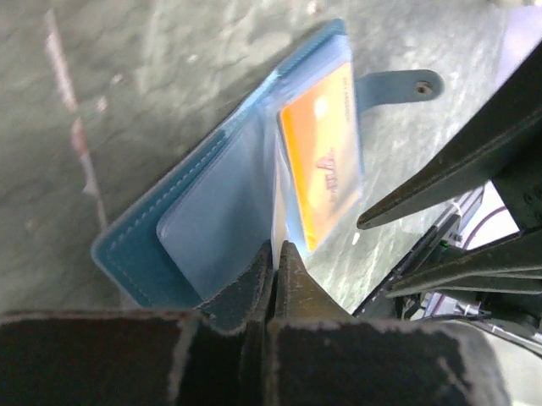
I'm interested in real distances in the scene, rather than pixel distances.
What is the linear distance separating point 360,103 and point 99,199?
0.545 ft

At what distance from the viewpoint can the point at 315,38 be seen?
17.7 centimetres

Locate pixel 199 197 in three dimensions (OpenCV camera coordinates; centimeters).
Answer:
(-2.7, -0.2, 14.2)

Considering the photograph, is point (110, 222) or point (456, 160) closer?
point (110, 222)

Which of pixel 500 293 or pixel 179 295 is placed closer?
pixel 179 295

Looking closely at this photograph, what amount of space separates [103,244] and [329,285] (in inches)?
6.74

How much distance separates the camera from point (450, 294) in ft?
1.35

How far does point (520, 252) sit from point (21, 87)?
165 mm

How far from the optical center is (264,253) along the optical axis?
12.5 centimetres

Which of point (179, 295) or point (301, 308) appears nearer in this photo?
point (301, 308)

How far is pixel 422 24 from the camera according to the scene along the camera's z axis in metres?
0.27

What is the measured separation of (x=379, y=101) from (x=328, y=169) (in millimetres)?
75

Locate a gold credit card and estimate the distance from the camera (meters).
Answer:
(323, 169), 0.189 meters

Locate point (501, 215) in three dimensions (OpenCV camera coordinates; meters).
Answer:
(0.413, 0.022, 0.622)

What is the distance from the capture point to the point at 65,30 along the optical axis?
10.0 centimetres

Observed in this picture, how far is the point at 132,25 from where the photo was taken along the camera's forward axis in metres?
0.11

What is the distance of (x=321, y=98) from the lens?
17.3 cm

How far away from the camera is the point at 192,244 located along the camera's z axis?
0.14 m
